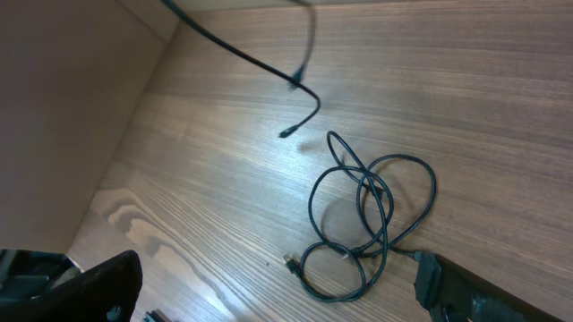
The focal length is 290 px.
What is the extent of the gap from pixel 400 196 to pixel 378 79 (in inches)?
8.36

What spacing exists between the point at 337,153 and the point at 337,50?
0.712 feet

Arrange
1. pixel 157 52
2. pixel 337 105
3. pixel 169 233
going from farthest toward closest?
1. pixel 157 52
2. pixel 169 233
3. pixel 337 105

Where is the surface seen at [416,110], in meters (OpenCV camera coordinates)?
(0.213, -0.080, 0.463)

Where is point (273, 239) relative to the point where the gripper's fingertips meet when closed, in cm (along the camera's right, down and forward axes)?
(-1.7, 10.4, 41.8)

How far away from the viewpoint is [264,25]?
698 mm

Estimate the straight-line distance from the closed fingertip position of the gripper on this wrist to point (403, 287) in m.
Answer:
0.372

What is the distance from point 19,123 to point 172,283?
20.11 inches

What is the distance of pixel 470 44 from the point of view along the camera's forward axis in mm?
454

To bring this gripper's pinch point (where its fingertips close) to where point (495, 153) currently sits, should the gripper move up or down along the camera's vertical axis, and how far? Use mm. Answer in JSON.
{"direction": "up", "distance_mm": 45}

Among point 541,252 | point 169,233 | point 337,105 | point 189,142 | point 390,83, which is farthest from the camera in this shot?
point 189,142

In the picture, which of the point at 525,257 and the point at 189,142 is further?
the point at 189,142

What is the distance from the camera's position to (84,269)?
74.0 centimetres

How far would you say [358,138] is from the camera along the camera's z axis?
1.625 ft

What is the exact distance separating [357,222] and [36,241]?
0.809 meters

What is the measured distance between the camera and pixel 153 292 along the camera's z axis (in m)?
0.607

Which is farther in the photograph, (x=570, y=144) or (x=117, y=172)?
(x=117, y=172)

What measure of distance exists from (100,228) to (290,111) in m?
0.596

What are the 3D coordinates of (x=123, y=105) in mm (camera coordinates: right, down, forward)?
(-457, -158, 823)

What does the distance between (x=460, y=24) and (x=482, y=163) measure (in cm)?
23.8

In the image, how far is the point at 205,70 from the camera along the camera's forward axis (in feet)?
2.477

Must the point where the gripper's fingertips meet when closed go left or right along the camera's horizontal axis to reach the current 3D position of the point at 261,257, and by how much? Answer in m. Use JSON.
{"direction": "left", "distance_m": 0.038}

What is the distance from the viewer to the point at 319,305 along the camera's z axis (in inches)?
17.40

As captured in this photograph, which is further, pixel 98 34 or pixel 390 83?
pixel 98 34

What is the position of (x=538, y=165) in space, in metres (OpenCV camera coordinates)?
(0.326, 0.007, 0.367)

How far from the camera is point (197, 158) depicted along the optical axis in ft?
2.184

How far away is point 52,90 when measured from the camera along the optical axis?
2.265ft
